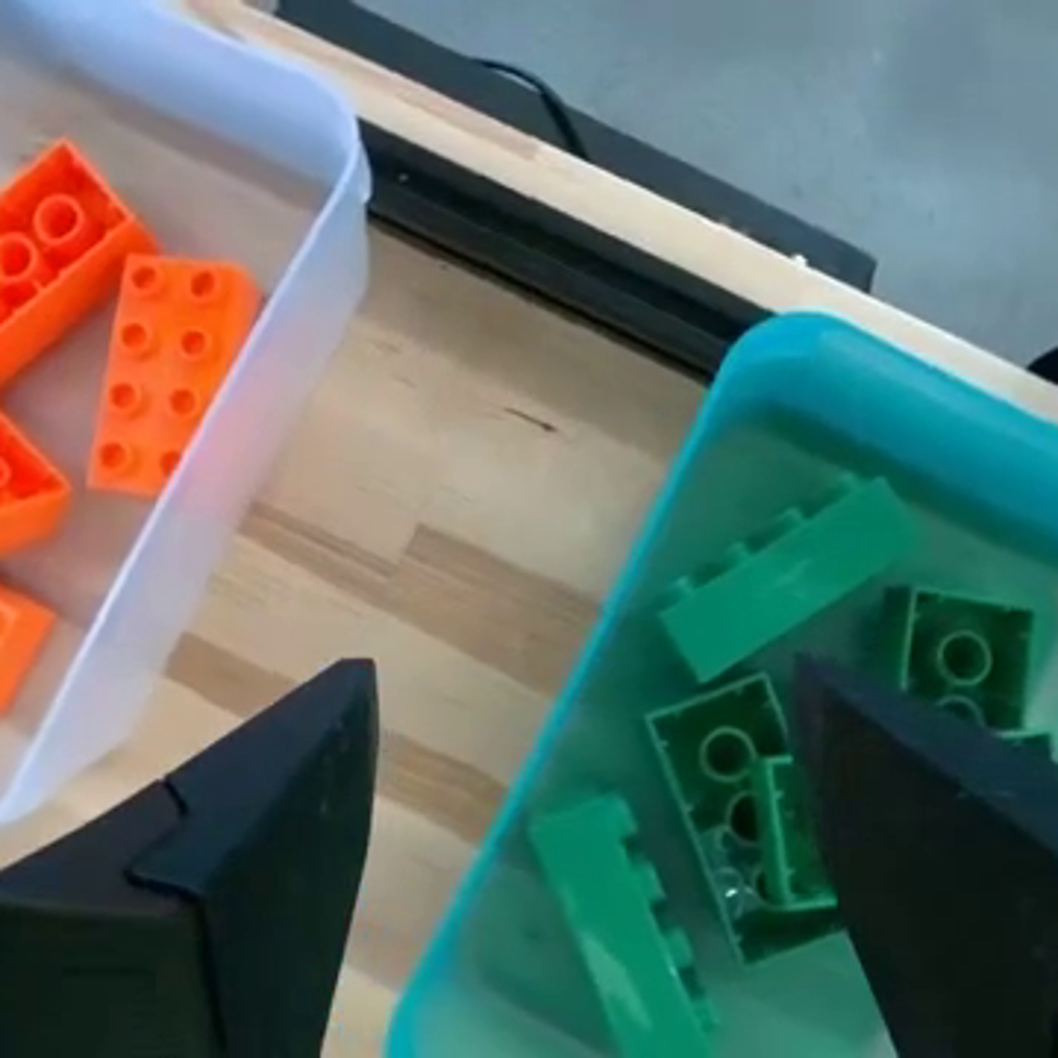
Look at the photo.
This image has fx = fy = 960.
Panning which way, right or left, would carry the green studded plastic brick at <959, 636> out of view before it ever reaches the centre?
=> left
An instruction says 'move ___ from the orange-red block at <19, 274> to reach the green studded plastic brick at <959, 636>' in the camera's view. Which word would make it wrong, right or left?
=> left
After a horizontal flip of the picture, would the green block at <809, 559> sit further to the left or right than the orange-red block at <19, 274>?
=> left
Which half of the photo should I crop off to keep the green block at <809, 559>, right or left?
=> left
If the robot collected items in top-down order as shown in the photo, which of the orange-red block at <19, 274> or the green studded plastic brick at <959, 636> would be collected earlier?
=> the orange-red block
